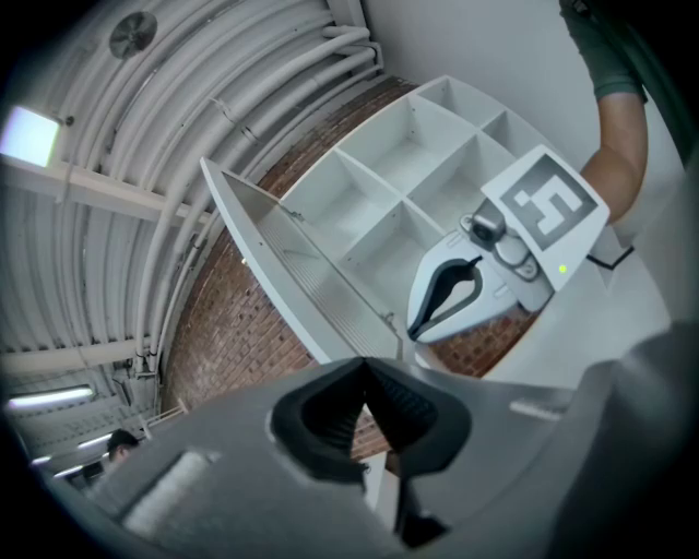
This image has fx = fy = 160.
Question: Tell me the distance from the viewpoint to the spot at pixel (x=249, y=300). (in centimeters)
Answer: ~92.3 centimeters.

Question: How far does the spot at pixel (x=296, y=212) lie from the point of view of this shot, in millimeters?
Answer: ~584 millimeters.

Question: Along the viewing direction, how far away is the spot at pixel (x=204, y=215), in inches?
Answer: ~33.5 inches.

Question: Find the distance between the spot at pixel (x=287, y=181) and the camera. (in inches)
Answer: ~35.4 inches.

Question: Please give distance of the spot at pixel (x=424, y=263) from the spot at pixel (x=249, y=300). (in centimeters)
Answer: ~105.6 centimeters.

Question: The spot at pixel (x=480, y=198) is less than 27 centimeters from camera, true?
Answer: Nope.

